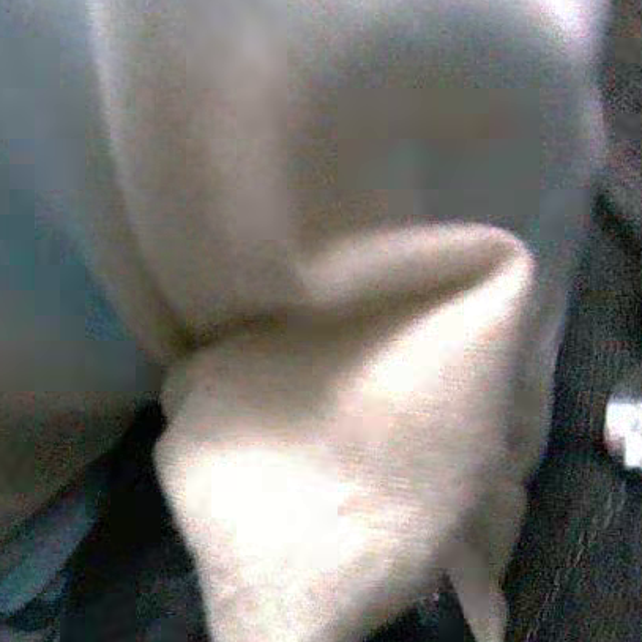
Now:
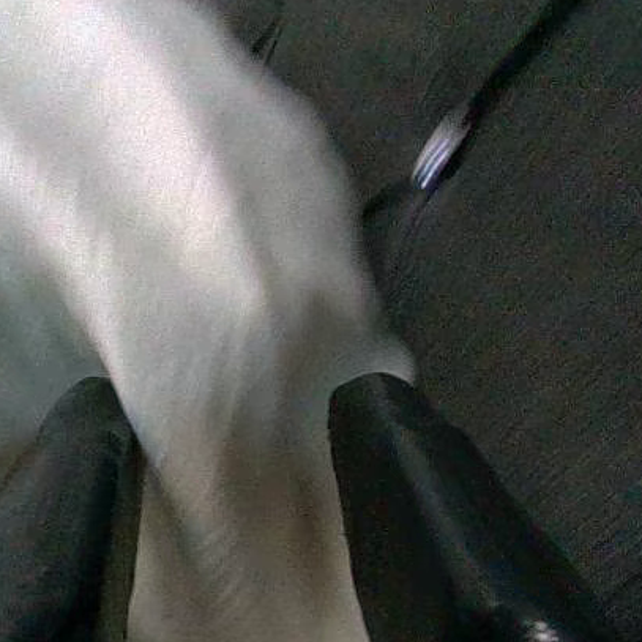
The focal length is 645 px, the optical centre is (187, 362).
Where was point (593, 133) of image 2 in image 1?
out of view
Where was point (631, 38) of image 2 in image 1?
out of view
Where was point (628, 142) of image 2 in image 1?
out of view
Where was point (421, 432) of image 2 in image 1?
on the gripper
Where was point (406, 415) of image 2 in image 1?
on the gripper
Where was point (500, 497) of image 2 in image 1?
on the gripper
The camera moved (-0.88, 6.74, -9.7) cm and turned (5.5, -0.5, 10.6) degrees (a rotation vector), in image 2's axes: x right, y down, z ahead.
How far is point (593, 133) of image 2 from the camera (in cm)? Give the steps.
Match in image 1: out of view, so can't triangulate
Depth: about 13.9 cm
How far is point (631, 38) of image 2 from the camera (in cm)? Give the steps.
Match in image 1: out of view, so can't triangulate
Depth: about 13.5 cm
